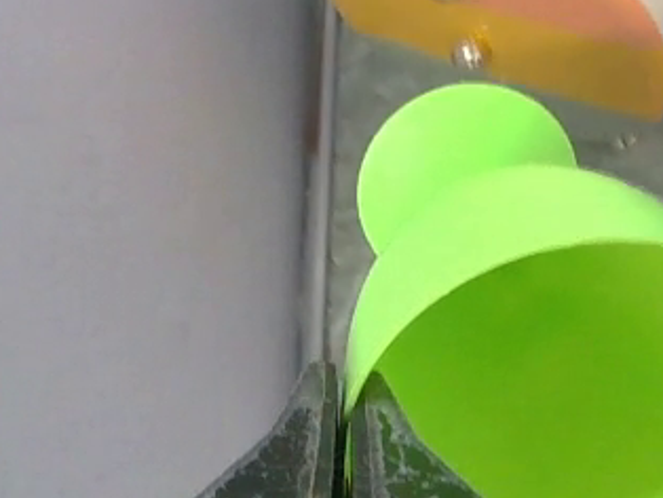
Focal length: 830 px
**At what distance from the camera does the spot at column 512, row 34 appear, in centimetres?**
Approximately 46.8 centimetres.

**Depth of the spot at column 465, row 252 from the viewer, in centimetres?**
It's roughly 12.0 centimetres from the lens.

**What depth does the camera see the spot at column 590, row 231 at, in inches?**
The depth is 4.4 inches.

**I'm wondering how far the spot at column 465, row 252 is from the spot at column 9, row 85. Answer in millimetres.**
That's roughly 324 millimetres.

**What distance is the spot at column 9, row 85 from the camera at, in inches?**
15.2 inches, roughly.

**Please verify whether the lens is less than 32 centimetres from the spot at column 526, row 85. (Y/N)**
N

